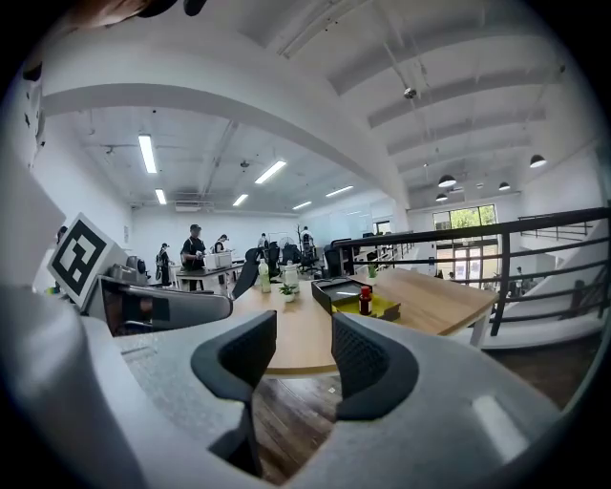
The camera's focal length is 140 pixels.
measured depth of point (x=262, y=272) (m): 0.87
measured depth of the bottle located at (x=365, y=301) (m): 0.47
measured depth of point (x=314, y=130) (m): 1.34
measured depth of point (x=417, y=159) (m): 3.68
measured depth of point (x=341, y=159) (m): 1.85
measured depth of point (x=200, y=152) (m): 2.63
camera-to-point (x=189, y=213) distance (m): 4.83
